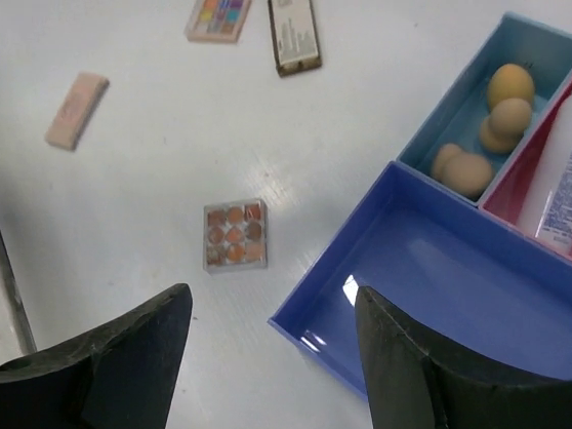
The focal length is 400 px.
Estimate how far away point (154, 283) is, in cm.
43.1
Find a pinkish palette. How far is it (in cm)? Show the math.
Position in the image: (76, 109)
Edges: (57, 147), (96, 74)
Size in the image = sqrt((96 - 57)^2 + (147 - 74)^2) = 83 px
Actual size: about 11.2 cm
Distance from the camera = focal length * actual size / size in the image = 400 * 11.2 / 83 = 54.0 cm
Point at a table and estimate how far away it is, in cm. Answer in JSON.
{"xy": [227, 354], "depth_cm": 39.2}
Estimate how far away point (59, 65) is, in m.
0.561
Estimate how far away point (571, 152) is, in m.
0.301
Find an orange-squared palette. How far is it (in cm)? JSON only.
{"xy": [234, 235], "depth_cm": 41.9}
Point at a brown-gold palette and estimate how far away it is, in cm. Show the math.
Position in the image: (293, 36)
Edges: (272, 39), (315, 33)
Size in the image = sqrt((315 - 272)^2 + (39 - 33)^2) = 43 px
Actual size: about 5.2 cm
Distance from the camera = focal length * actual size / size in the image = 400 * 5.2 / 43 = 48.4 cm
